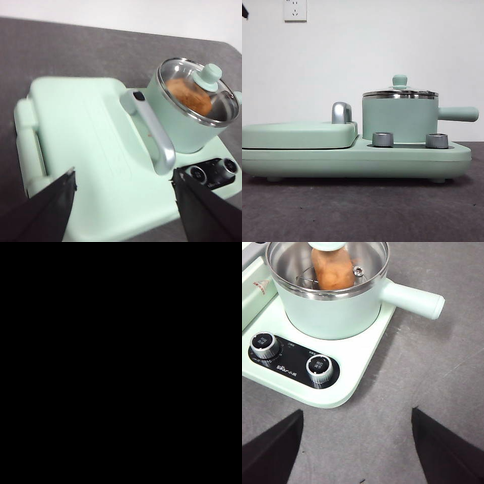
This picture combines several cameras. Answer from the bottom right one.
Which way should you move, and how far in each direction, so you point directly at the potato at <333, 270>? Spell it out.

three centimetres left, seven centimetres up

How far must I push the gripper forward so the fingertips line up with the potato at <333, 270>? Spell it out.

twenty-two centimetres

